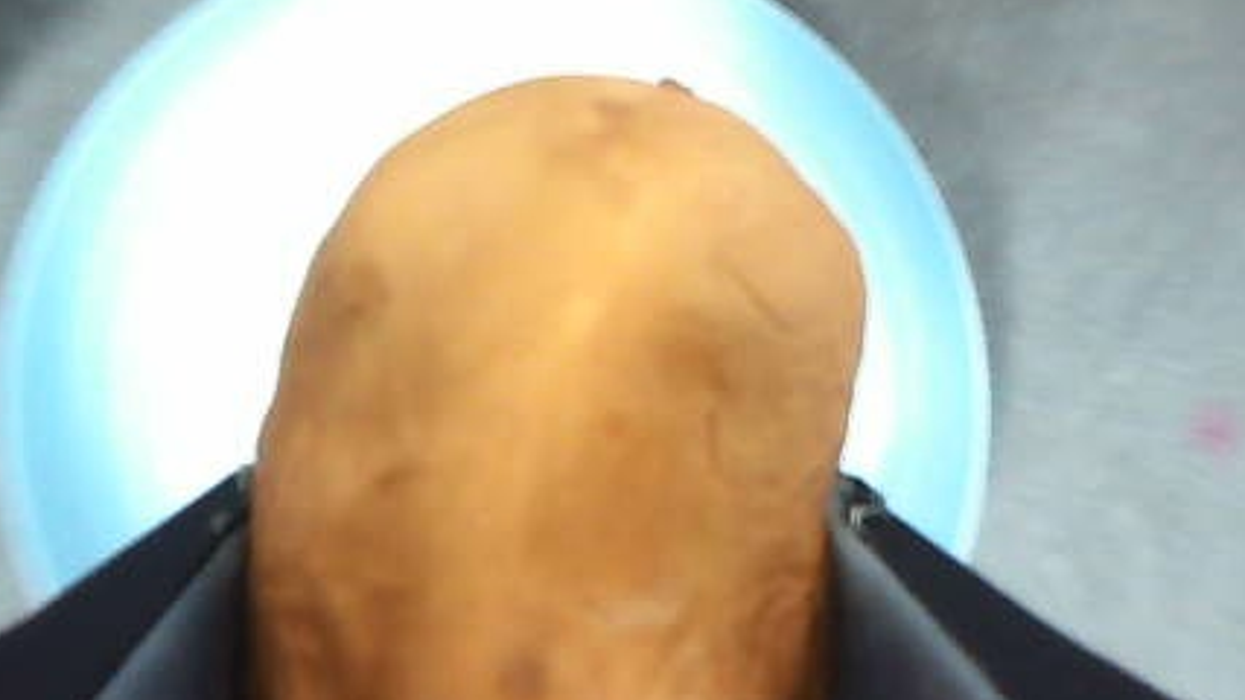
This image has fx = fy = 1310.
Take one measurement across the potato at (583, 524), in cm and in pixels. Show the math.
Physical size ≈ 4.8 cm
Opposite edges: (254, 499), (824, 544)
Size in the image = √((824 - 254)² + (544 - 499)²) = 572 px
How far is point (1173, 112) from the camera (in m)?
0.282
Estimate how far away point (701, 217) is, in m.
0.106
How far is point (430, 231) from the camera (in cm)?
10.6
